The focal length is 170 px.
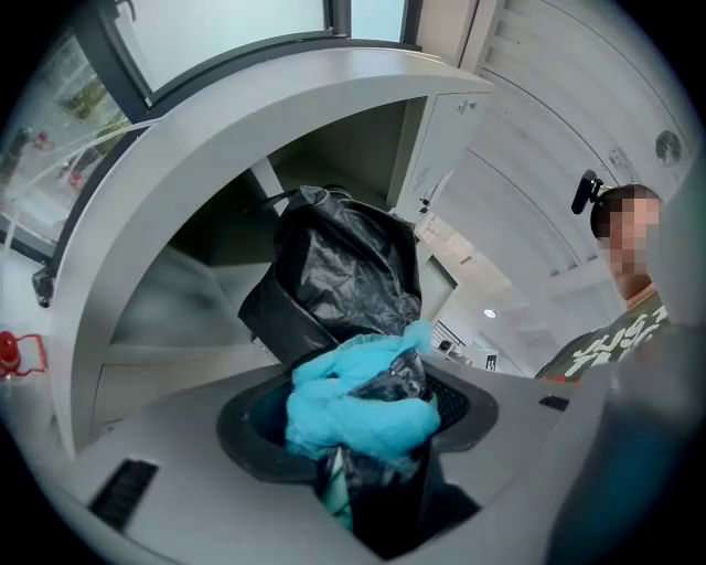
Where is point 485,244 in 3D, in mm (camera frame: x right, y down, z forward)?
(1595, -432, 1683)

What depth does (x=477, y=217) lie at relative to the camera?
1571mm

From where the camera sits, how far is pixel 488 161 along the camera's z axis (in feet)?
3.56

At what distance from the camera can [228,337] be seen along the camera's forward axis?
0.24 m

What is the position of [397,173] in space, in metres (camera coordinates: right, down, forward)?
(0.083, -0.202, 0.279)

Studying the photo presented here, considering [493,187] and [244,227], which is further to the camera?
[493,187]

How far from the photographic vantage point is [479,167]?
1186 mm

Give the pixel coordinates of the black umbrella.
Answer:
(348,269)

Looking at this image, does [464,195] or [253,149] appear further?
[464,195]

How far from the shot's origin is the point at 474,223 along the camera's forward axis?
64.41 inches

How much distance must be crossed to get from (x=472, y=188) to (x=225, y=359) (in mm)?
2157

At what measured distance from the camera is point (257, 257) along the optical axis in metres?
0.35

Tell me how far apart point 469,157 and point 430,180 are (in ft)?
4.85

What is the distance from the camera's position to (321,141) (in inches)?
13.87

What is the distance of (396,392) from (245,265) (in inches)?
15.38

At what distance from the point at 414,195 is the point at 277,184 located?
362 mm

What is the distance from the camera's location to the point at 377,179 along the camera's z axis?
0.33 metres

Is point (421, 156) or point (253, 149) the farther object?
point (421, 156)
